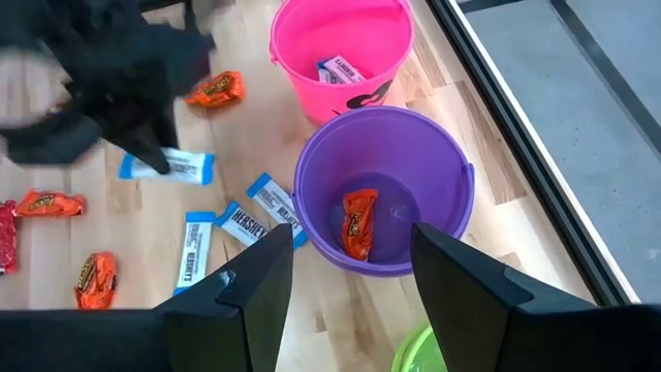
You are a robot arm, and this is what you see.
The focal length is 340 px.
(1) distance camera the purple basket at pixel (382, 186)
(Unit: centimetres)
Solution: roughly 39.3 centimetres
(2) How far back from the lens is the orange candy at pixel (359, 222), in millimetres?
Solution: roughly 359 millimetres
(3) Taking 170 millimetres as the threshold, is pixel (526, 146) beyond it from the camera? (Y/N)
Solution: Y
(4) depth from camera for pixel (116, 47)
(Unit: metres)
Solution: roughly 0.233 metres
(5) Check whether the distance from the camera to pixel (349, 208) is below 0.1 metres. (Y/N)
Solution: N
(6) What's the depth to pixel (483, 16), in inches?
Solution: roughly 62.4 inches
